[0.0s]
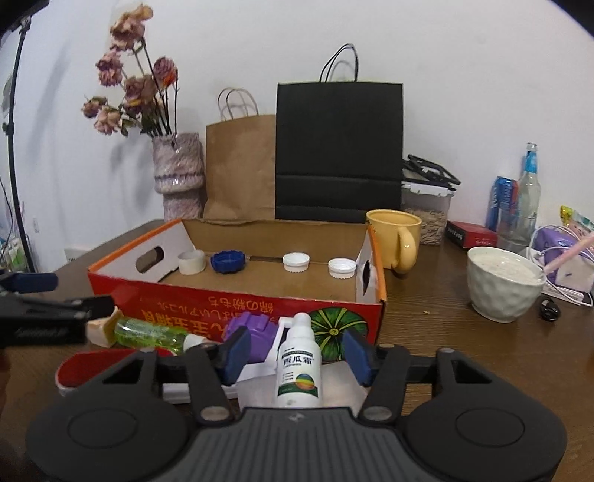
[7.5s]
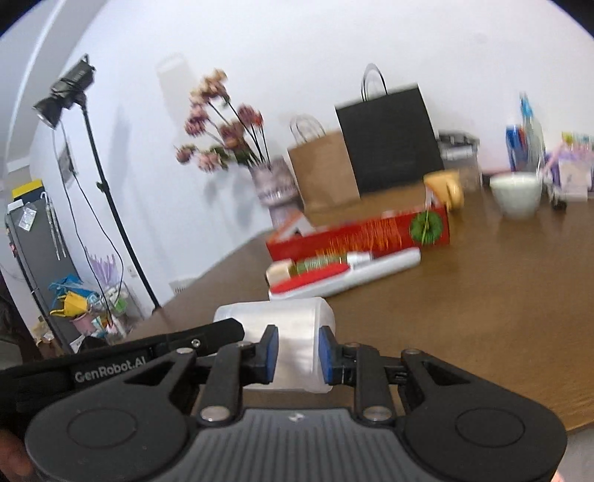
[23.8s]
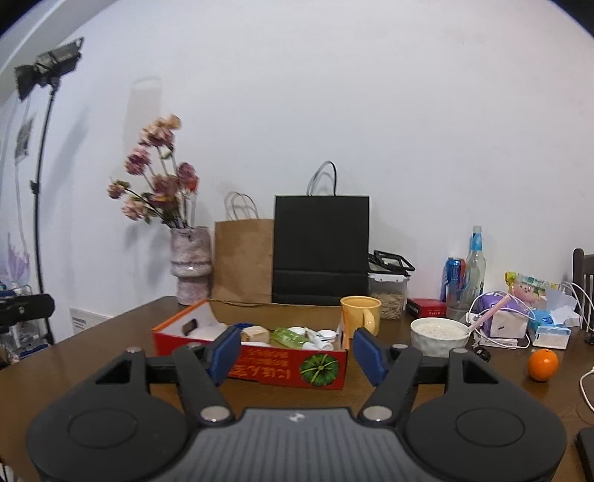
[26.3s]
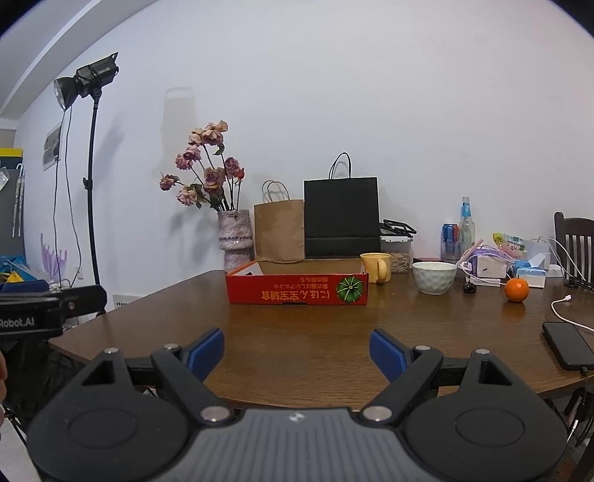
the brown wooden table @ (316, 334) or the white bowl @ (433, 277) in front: The brown wooden table
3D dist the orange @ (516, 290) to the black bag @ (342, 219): 589 millimeters
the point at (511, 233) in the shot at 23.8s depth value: 692 millimeters
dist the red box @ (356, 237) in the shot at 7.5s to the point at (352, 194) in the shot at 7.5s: 391 millimeters
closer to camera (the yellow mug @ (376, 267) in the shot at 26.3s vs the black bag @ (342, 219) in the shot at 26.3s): The yellow mug
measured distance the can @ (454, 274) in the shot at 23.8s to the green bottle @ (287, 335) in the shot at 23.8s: 508 millimeters
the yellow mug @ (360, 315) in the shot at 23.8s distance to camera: 578 millimeters
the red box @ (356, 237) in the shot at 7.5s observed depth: 459 millimeters
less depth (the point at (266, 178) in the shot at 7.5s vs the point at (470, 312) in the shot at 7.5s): The point at (470, 312) in the shot at 7.5s
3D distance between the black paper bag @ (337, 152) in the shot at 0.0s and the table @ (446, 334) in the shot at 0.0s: 381 millimeters
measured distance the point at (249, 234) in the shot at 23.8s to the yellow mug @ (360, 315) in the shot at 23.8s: 407 millimeters
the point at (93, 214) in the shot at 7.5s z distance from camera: 1605 millimeters
